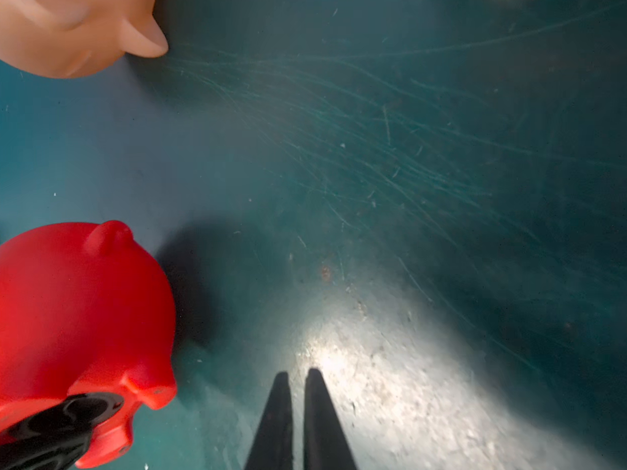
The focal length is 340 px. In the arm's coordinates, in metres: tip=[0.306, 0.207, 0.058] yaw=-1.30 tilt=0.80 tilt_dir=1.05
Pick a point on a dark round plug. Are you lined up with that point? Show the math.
Dark round plug: at (84, 408)
Where the gripper would land if it went straight down: (363, 350)
Error right in the picture ≈ -0.123 m
Error up in the picture ≈ -0.036 m
Picture right, in the arm's axes = (cos(yaw), sin(yaw)) = (cos(-1.30), sin(-1.30)) = (0.267, -0.964)
Picture up, in the arm's axes = (-sin(yaw), cos(yaw)) = (0.964, 0.267)
Move = error right × picture right + error up × picture up = -0.123 × (0.267, -0.964) + (-0.036) × (0.964, 0.267) = (-0.068, 0.109) m
Target = tip + move = (0.306, 0.207) + (-0.068, 0.109) = (0.238, 0.316) m
Length of the move = √((-0.068)² + 0.109²) = 0.128 m
Lined up (within 0.02 m)? 0.128 ≥ 0.02, so no
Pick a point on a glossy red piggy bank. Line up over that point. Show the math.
Glossy red piggy bank: at (43, 316)
Where the gripper would land if it went straight down: (363, 350)
Error right in the picture ≈ -0.118 m
Error up in the picture ≈ 0.010 m
Picture right, in the arm's axes = (cos(yaw), sin(yaw)) = (cos(-1.30), sin(-1.30)) = (0.267, -0.964)
Picture up, in the arm's axes = (-sin(yaw), cos(yaw)) = (0.964, 0.267)
Move = error right × picture right + error up × picture up = -0.118 × (0.267, -0.964) + 0.010 × (0.964, 0.267) = (-0.022, 0.116) m
Target = tip + move = (0.306, 0.207) + (-0.022, 0.116) = (0.284, 0.323) m
Length of the move = √((-0.022)² + 0.116²) = 0.118 m
Lined up already (within 0.02 m)? 0.118 ≥ 0.02, so no
